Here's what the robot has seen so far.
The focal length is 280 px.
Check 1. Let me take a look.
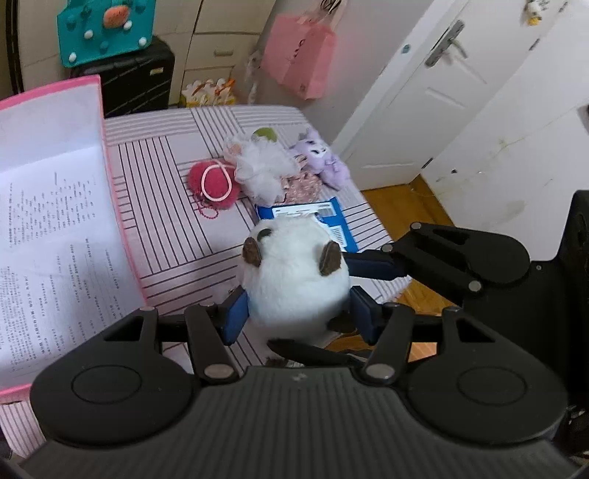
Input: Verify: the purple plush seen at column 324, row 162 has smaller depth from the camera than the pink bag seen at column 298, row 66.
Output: Yes
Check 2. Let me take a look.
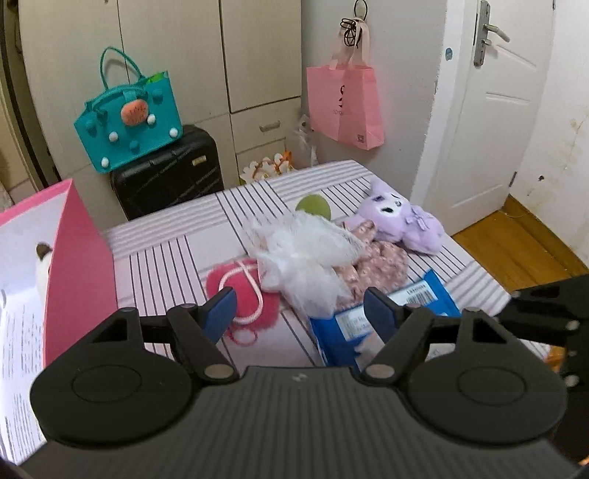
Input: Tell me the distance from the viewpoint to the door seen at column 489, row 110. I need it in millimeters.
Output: About 716 mm
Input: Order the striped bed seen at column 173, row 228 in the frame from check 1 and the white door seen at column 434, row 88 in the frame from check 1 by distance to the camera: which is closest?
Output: The striped bed
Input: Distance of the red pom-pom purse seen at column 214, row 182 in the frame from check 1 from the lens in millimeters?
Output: About 296 mm
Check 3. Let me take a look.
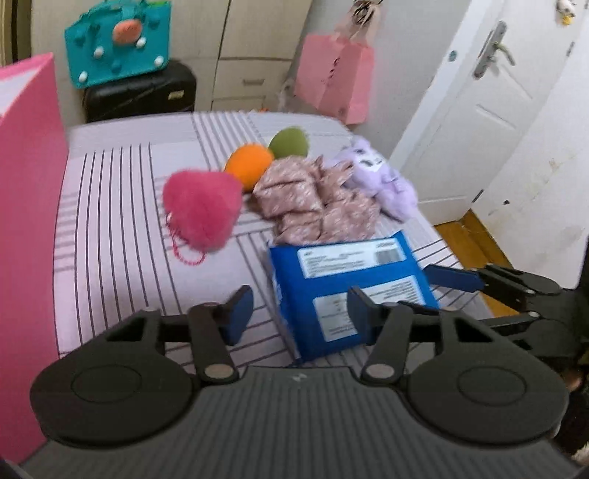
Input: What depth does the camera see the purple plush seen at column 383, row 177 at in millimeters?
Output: About 255 mm
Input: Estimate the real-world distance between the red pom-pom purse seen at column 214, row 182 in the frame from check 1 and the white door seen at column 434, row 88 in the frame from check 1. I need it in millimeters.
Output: About 993 mm
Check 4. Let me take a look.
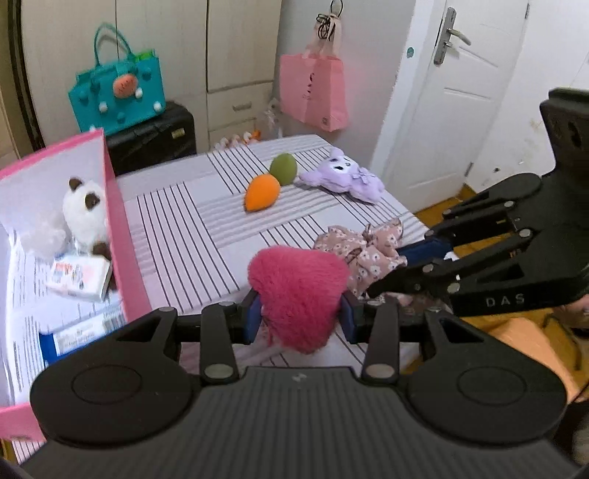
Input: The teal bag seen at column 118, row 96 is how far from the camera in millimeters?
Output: About 583 mm
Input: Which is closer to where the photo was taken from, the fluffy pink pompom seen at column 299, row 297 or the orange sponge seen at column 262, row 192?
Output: The fluffy pink pompom
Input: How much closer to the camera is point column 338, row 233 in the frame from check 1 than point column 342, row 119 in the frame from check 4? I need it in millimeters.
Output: 536 mm
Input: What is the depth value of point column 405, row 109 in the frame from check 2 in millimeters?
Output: About 682 mm
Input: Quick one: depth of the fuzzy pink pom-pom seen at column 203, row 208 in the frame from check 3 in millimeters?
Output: About 169 mm
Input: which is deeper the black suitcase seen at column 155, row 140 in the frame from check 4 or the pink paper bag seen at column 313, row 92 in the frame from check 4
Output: The pink paper bag
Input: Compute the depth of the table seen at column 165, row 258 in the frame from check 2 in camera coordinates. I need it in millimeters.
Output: About 264 mm
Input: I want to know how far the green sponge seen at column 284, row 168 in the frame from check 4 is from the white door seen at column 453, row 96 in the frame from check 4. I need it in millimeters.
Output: About 912 mm
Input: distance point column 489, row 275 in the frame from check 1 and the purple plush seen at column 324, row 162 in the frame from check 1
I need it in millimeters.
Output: About 306 mm
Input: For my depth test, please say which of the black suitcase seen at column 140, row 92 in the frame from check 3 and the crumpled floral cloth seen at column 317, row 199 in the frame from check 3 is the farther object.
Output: The black suitcase
